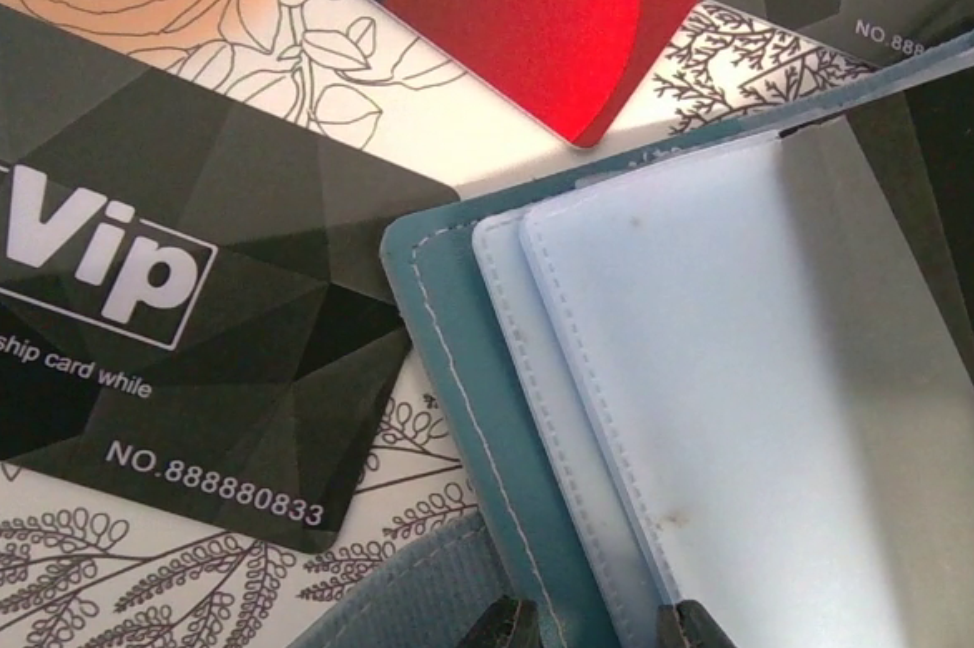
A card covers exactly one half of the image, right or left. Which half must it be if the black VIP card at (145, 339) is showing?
right
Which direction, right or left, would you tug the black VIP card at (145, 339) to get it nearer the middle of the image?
right
